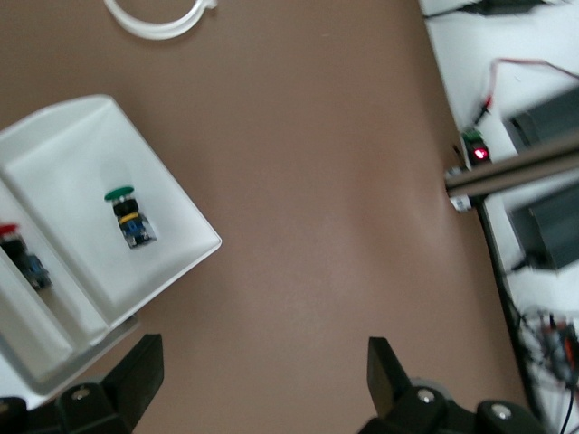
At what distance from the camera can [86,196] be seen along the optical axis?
1.539ft

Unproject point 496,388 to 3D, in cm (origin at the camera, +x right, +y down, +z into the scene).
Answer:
(35.9, 29.8, 60.8)

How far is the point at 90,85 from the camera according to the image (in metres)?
0.56

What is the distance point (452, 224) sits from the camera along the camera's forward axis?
62.1 centimetres

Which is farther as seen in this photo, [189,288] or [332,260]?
[332,260]

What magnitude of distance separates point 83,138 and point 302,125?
0.33 meters

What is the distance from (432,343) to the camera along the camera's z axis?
1.966ft

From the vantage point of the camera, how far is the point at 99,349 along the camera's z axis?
446 mm

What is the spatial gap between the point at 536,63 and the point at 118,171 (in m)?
0.76

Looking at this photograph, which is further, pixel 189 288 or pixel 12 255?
pixel 189 288

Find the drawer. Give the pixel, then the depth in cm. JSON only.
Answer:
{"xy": [63, 153], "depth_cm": 46.8}

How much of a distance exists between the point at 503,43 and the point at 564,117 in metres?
0.17

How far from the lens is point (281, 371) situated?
1.842 ft

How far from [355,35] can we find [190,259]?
0.48m

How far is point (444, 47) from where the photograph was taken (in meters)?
0.64

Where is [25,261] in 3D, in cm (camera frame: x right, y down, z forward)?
(-28.3, 4.6, 36.9)

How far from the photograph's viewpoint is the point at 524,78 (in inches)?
25.52

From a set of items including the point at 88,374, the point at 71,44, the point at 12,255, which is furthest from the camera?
the point at 71,44
